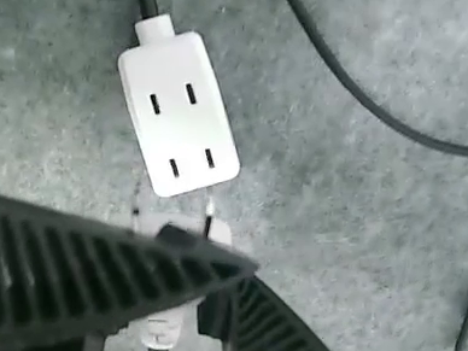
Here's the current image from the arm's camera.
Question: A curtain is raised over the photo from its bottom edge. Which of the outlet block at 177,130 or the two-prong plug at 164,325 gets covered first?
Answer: The two-prong plug

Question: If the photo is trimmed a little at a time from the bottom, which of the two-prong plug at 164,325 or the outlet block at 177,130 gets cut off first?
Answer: The two-prong plug

